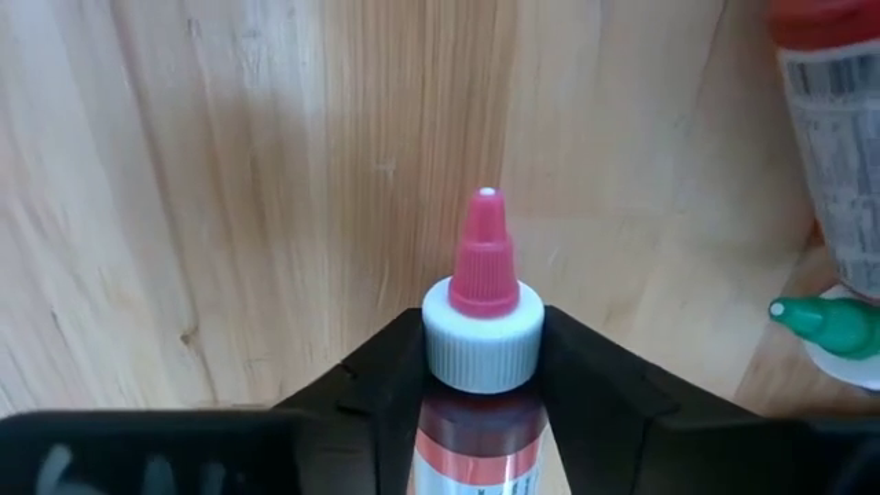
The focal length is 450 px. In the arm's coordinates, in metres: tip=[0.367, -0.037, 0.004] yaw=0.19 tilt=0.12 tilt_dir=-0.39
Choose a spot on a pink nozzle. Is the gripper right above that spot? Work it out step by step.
Pink nozzle: at (483, 255)
Spot straight below the gripper: (483, 329)
Offset right in the picture ≈ -0.003 m
Offset up in the picture ≈ 0.025 m
Picture right, in the arm's axes = (cos(yaw), sin(yaw)) = (cos(0.19), sin(0.19)) = (0.982, 0.189)
Picture up, in the arm's axes = (-sin(yaw), cos(yaw)) = (-0.189, 0.982)
Move = offset right × picture right + offset up × picture up = -0.003 × (0.982, 0.189) + 0.025 × (-0.189, 0.982) = (-0.008, 0.024) m
Target = tip + move = (0.367, -0.037) + (-0.008, 0.024) = (0.359, -0.013) m
Distance to move = √((-0.008)² + 0.024²) = 0.025 m
Lined up (within 0.02 m)? 0.025 ≥ 0.02, so no
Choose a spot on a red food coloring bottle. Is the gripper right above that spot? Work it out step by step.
Red food coloring bottle: at (473, 440)
Spot straight below the gripper: (483, 329)
Offset right in the picture ≈ -0.005 m
Offset up in the picture ≈ -0.012 m
Picture right, in the arm's axes = (cos(yaw), sin(yaw)) = (cos(0.19), sin(0.19)) = (0.982, 0.189)
Picture up, in the arm's axes = (-sin(yaw), cos(yaw)) = (-0.189, 0.982)
Move = offset right × picture right + offset up × picture up = -0.005 × (0.982, 0.189) + (-0.012) × (-0.189, 0.982) = (-0.003, -0.013) m
Target = tip + move = (0.367, -0.037) + (-0.003, -0.013) = (0.364, -0.050) m
Distance to move = √((-0.003)² + (-0.013)²) = 0.013 m
Lined up (within 0.02 m)? 0.013 < 0.02, so yes
